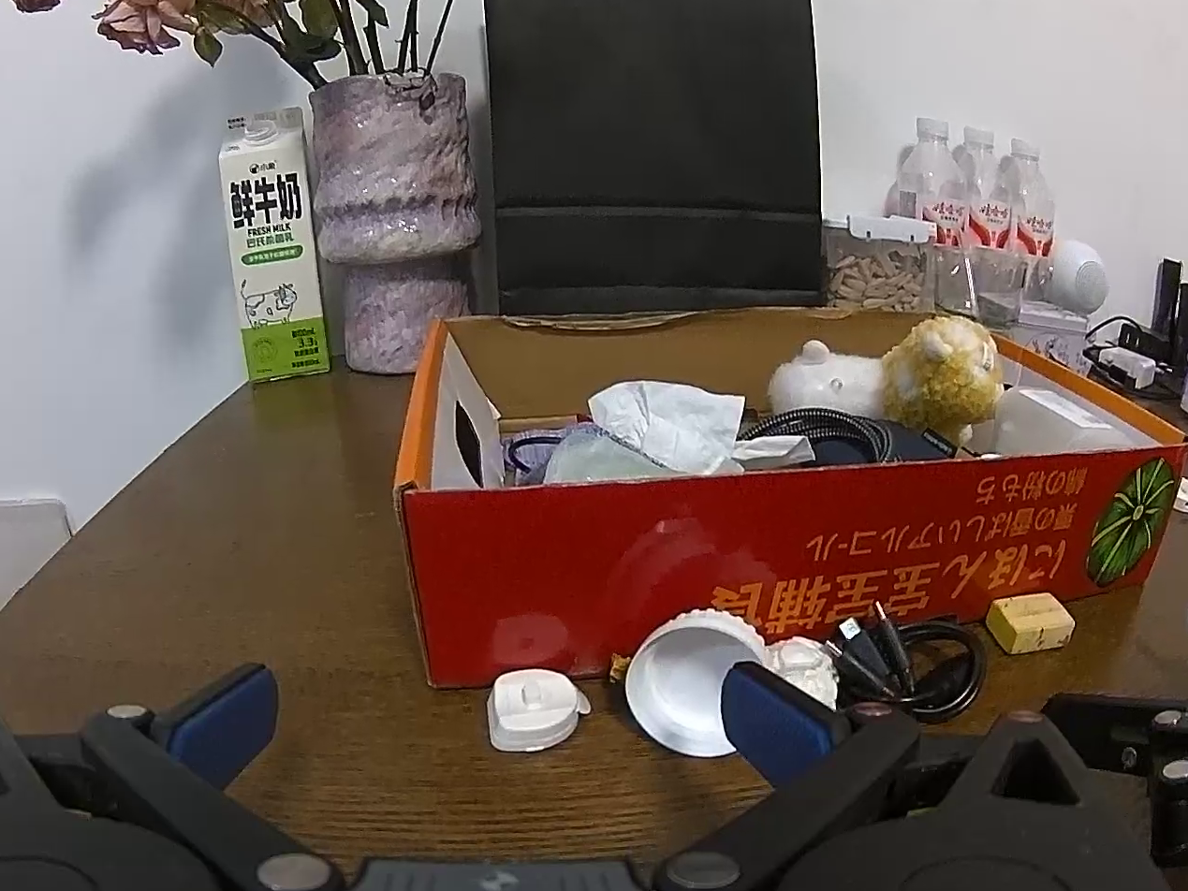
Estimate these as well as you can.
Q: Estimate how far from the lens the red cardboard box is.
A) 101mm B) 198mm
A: B
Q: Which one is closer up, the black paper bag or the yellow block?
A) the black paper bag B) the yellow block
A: B
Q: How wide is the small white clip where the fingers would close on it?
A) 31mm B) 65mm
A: A
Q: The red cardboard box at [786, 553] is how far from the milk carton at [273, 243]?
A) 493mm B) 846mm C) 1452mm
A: A
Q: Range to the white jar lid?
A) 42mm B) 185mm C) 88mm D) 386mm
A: B
